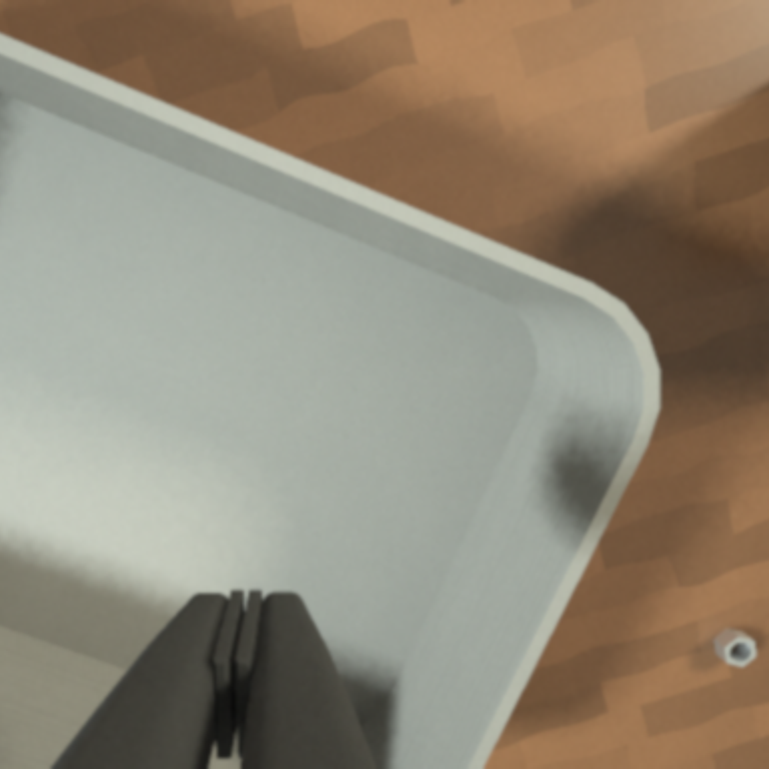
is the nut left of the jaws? no
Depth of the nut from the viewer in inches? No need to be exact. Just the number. 7
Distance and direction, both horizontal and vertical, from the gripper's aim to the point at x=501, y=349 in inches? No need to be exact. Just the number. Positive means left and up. (-3, 1)
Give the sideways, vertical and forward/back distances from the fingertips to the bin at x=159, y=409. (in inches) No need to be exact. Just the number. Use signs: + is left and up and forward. (1, 1, 3)
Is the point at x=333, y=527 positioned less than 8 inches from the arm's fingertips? yes
